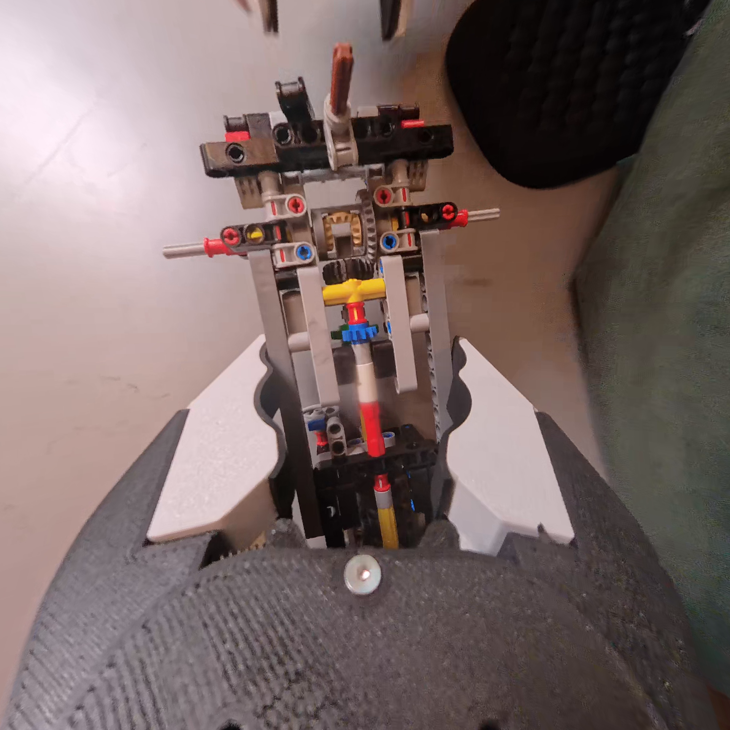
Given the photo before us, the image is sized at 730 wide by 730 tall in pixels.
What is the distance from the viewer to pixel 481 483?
0.069 meters

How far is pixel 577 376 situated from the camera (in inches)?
8.22

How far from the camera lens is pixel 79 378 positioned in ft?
0.515

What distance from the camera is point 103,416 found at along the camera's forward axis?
0.519 feet

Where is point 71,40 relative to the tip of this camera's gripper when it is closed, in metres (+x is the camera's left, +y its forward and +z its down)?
(0.156, 0.010, -0.158)

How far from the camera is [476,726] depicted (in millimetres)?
37

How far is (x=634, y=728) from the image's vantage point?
1.46 inches

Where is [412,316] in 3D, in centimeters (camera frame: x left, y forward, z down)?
(-1.9, 12.4, -2.0)

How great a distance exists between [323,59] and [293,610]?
265mm

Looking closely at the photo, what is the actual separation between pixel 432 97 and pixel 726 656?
0.353 m

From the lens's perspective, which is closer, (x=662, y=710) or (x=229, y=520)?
(x=662, y=710)

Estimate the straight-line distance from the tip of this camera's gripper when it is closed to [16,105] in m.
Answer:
0.214

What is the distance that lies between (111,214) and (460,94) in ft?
0.721

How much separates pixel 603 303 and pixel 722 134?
0.281ft

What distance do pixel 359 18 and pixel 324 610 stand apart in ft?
0.964

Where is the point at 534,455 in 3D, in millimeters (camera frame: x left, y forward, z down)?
(-42, 76, 22)

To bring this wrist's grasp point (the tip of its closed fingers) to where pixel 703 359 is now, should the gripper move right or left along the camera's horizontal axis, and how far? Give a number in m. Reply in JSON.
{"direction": "right", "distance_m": 0.169}

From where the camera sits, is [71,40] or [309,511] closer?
[309,511]

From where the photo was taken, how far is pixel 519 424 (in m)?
0.085

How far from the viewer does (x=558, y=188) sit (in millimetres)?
213

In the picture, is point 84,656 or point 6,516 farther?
point 6,516

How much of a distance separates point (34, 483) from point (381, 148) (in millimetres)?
220

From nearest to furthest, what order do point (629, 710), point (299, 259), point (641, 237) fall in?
point (629, 710) → point (299, 259) → point (641, 237)

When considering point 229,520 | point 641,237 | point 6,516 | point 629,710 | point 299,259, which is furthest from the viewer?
point 641,237

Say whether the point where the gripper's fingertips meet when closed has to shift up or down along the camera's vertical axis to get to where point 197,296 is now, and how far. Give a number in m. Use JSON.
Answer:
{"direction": "up", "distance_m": 0.023}

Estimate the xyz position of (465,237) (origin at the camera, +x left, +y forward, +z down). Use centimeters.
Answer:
(-6.6, 19.9, -8.3)

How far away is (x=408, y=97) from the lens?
197 mm
